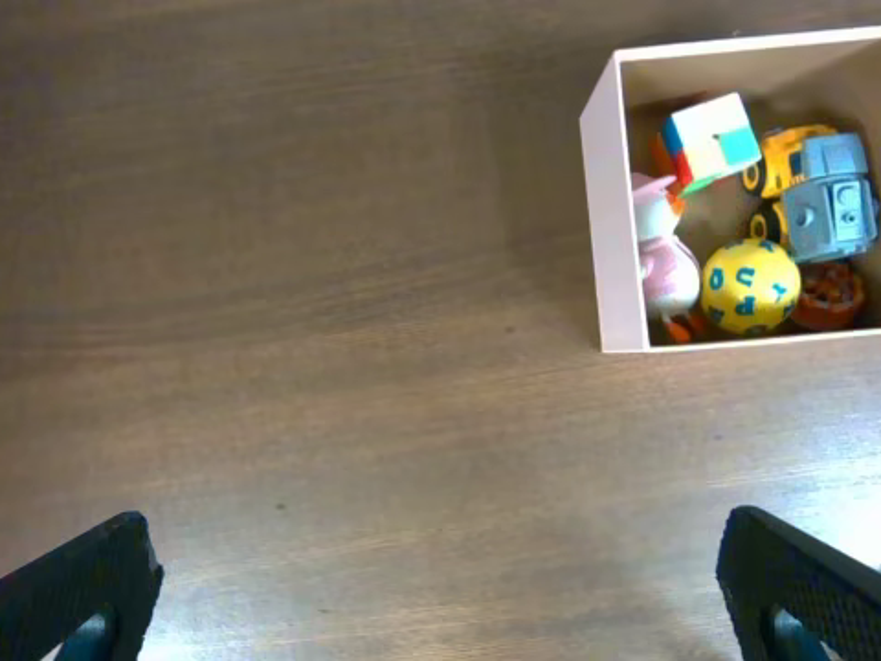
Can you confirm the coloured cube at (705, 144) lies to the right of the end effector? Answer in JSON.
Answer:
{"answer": true}
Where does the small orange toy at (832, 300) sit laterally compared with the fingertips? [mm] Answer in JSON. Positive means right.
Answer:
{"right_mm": 271}
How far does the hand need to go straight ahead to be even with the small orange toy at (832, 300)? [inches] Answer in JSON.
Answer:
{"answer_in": 12}
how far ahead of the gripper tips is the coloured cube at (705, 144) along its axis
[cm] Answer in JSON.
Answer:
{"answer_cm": 36}
